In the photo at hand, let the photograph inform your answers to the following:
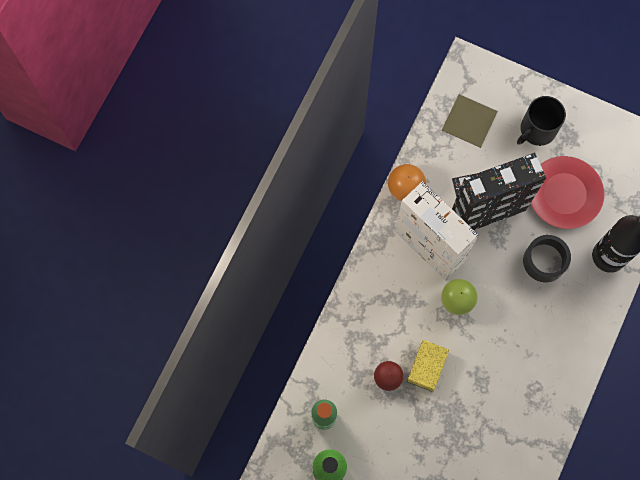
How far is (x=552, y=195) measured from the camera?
2.465m

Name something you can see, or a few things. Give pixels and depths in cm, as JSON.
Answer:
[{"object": "tile", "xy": [469, 120], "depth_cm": 251.2}]

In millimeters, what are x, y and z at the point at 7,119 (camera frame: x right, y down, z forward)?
(-962, -371, 3434)

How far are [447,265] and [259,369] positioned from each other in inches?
42.37

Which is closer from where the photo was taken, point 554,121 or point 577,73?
point 554,121

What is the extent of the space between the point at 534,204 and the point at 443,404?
19.08 inches

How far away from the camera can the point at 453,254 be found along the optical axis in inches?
87.48

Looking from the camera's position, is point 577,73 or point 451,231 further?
point 577,73

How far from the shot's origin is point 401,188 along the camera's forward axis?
2.400 metres

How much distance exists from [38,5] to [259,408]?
1.273m

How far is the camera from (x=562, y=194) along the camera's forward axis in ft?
8.090

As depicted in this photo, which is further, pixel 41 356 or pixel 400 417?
pixel 41 356

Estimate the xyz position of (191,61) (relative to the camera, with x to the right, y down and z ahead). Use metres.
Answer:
(-0.403, -0.559, 3.494)

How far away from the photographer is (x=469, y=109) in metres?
2.519

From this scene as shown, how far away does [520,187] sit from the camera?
222.8cm

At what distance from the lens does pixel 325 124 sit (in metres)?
2.667

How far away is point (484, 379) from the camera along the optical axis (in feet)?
7.753

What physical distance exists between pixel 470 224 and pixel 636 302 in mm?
1124
